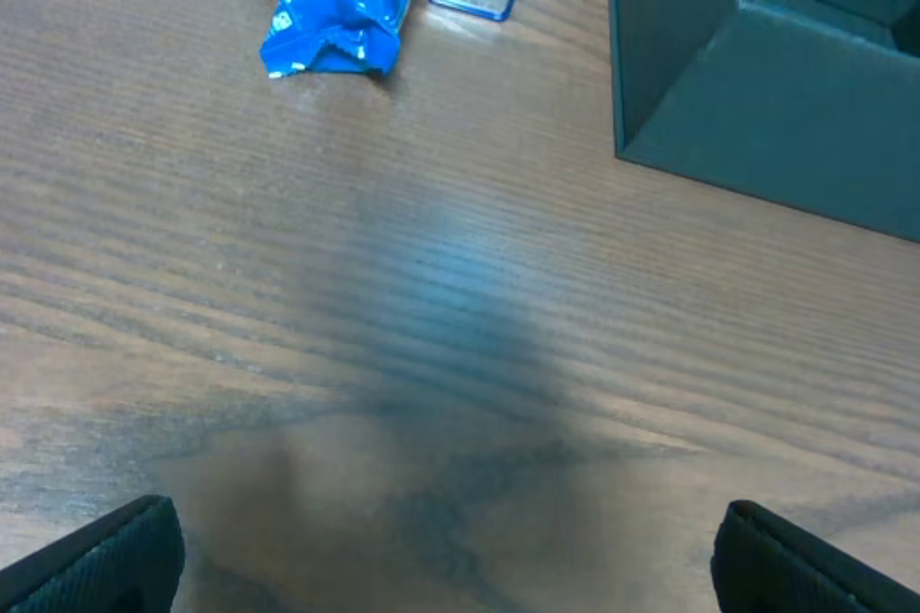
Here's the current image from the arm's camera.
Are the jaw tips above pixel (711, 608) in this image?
yes
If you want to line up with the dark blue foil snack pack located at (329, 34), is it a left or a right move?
left
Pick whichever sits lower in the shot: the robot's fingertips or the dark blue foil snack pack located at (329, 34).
the robot's fingertips
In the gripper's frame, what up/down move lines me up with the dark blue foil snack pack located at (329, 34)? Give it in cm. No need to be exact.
up by 7
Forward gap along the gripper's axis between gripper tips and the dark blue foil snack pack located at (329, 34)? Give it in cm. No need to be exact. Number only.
19
